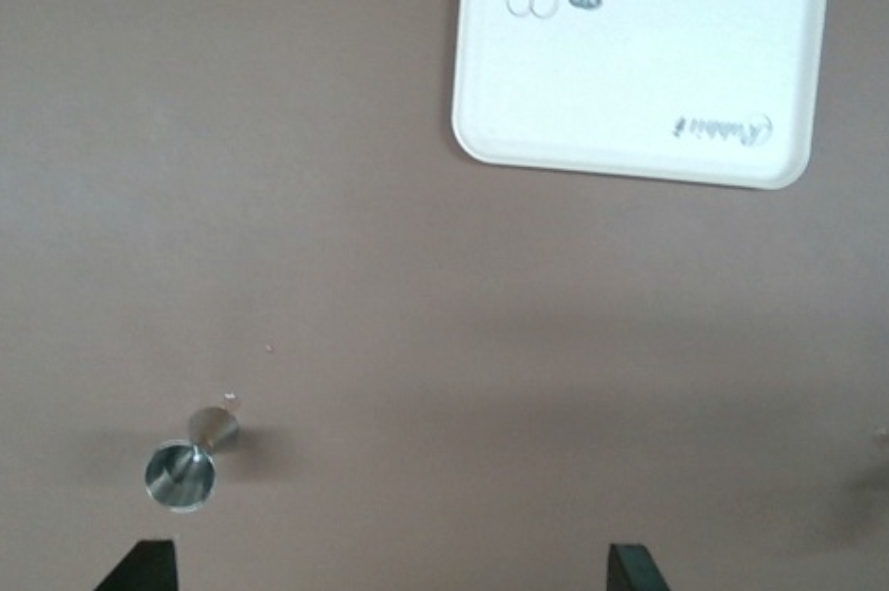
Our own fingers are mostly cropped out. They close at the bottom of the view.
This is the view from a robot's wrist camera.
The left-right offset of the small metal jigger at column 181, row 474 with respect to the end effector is one hundred sixty-six millimetres to the left.
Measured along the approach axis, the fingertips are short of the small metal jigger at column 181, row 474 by three hundred thirty millimetres.
